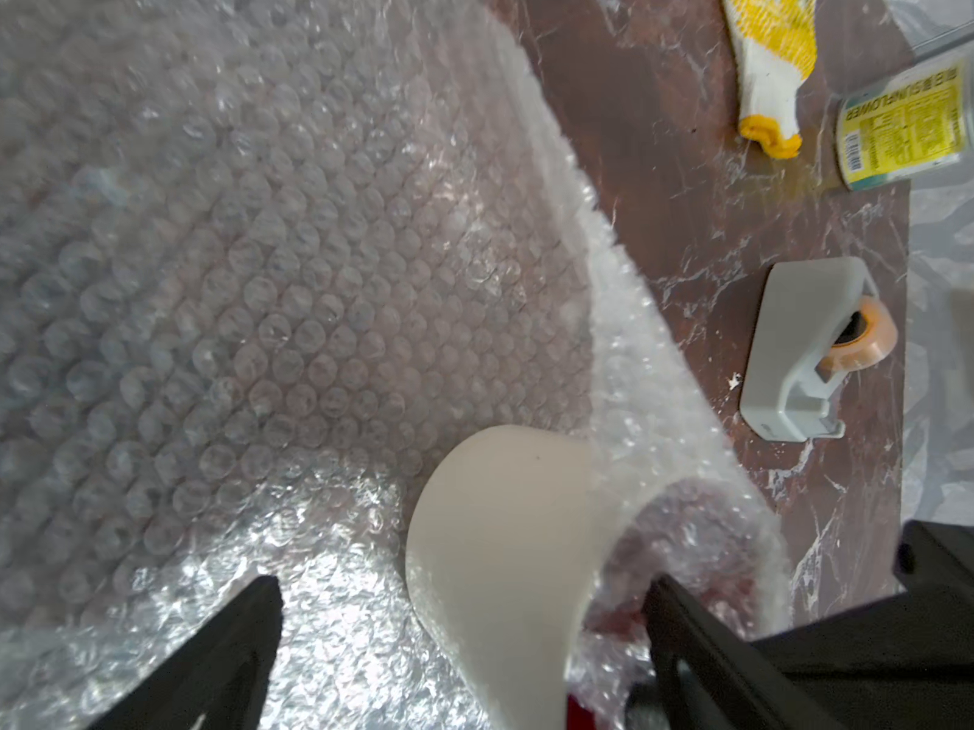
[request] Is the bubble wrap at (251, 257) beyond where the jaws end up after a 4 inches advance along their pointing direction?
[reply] No.
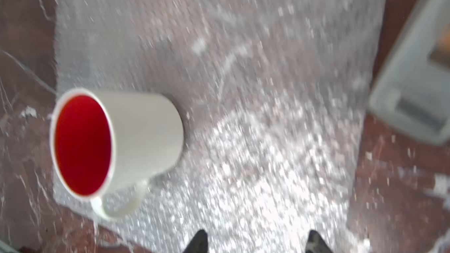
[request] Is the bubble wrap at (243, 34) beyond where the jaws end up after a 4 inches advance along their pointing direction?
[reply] Yes.
